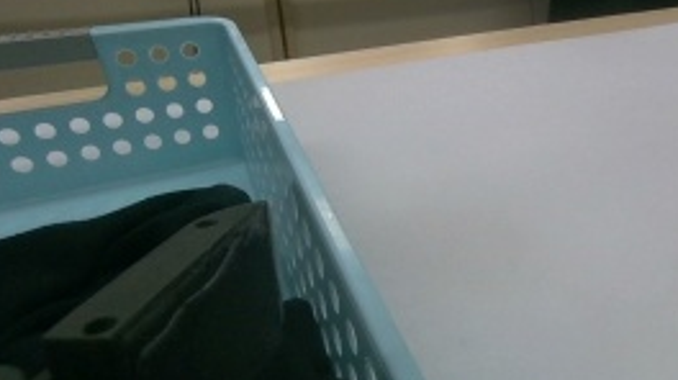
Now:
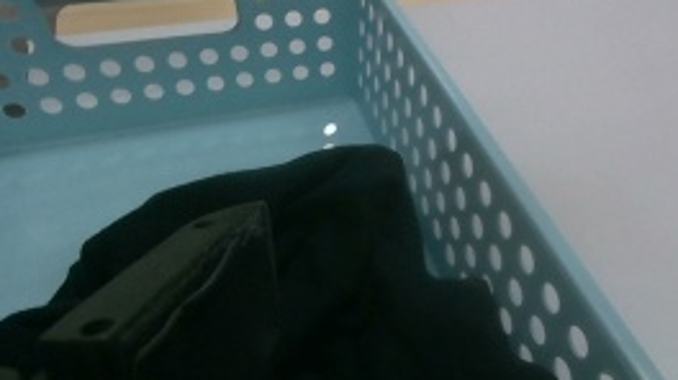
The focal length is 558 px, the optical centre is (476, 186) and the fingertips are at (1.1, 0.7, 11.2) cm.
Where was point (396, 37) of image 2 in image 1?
[247, 82]
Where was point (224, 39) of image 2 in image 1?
[94, 107]
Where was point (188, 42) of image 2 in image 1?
[55, 112]
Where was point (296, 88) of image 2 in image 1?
[180, 153]
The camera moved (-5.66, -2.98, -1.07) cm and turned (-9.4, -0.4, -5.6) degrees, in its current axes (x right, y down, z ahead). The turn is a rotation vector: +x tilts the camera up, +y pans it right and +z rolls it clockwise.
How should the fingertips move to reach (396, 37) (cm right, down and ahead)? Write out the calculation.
In image 1: (247, 82)
Lens distortion: small
Corrected for the turn = (247, 82) rotated by (9.4, 0.4, 5.6) degrees = (257, -39)
Parallax in x = 257 − 396 = -139 px
Pixels from centre = 257 − 476 = -219 px
Depth = (focal length × move right − pixels from centre × move ahead) ÷ parallax = (558 × (-5.66) − (-219) × (-1.07)) ÷ (-139) = (-3158.28 − 234.33) ÷ (-139) = -3392.61 ÷ (-139) = 24.4 cm
Right of the camera = (x − centre x) × depth ÷ focal length = (396 − 476) × 24.4 ÷ 558 = -3.5 cm
Down from the camera = (y − centre y) × depth ÷ focal length = (37 − 186) × 24.4 ÷ 558 = -6.5 cm
From the fingertips = (right, down, depth) − fingertips = (-3.5, -6.5, 24.4) − (1.1, 0.7, 11.2) = (-4.6, -7.2, 13.2) cm
Between the fingers? no
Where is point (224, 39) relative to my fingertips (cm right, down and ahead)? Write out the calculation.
In image 1: (94, 107)
Lens distortion: small
Corrected for the turn = (94, 107) rotated by (9.4, 0.4, 5.6) degrees = (98, -28)
Parallax in x = 98 − 224 = -126 px
Pixels from centre = 98 − 476 = -378 px
Depth = (focal length × move right − pixels from centre × move ahead) ÷ parallax = (558 × (-5.66) − (-378) × (-1.07)) ÷ (-126) = (-3158.28 − 404.46) ÷ (-126) = -3562.74 ÷ (-126) = 28.3 cm
Right of the camera = (x − centre x) × depth ÷ focal length = (224 − 476) × 28.3 ÷ 558 = -12.8 cm
Down from the camera = (y − centre y) × depth ÷ focal length = (39 − 186) × 28.3 ÷ 558 = -7.5 cm
From the fingertips = (right, down, depth) − fingertips = (-12.8, -7.5, 28.3) − (1.1, 0.7, 11.2) = (-13.9, -8.2, 17.1) cm
Between the fingers? no
